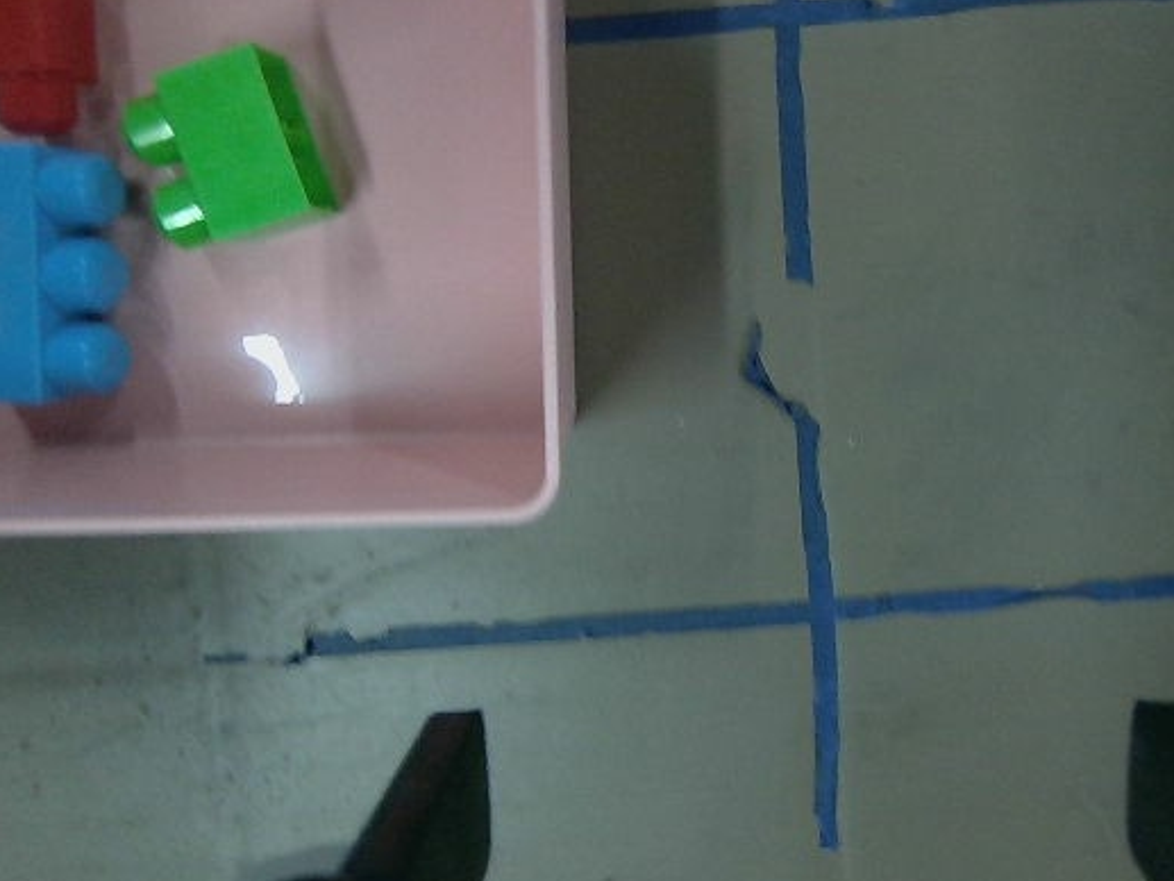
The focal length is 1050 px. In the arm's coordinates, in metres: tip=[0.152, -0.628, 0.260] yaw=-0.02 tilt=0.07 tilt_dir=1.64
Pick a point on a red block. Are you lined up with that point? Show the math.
Red block: at (46, 57)
Going straight down, the gripper lands at: (762, 485)
Gap right in the picture ≈ -0.257 m
Gap up in the picture ≈ 0.166 m
Picture right, in the arm's axes = (cos(yaw), sin(yaw)) = (cos(-0.02), sin(-0.02)) = (1.000, -0.020)
Picture up, in the arm's axes = (-sin(yaw), cos(yaw)) = (0.020, 1.000)
Move = gap right * picture right + gap up * picture up = -0.257 * (1.000, -0.020) + 0.166 * (0.020, 1.000) = (-0.254, 0.171) m
Target = tip + move = (0.152, -0.628) + (-0.254, 0.171) = (-0.102, -0.457) m
Distance to move = sqrt((-0.254)^2 + 0.171^2) = 0.306 m
Lined up (within 0.02 m)? 0.306 >= 0.02, so no
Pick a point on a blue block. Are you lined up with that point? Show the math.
Blue block: at (62, 278)
Going straight down, the gripper lands at: (762, 485)
Gap right in the picture ≈ -0.254 m
Gap up in the picture ≈ 0.086 m
Picture right, in the arm's axes = (cos(yaw), sin(yaw)) = (cos(-0.02), sin(-0.02)) = (1.000, -0.020)
Picture up, in the arm's axes = (-sin(yaw), cos(yaw)) = (0.020, 1.000)
Move = gap right * picture right + gap up * picture up = -0.254 * (1.000, -0.020) + 0.086 * (0.020, 1.000) = (-0.252, 0.091) m
Target = tip + move = (0.152, -0.628) + (-0.252, 0.091) = (-0.100, -0.537) m
Distance to move = sqrt((-0.252)^2 + 0.091^2) = 0.268 m
Lined up (within 0.02 m)? 0.268 >= 0.02, so no
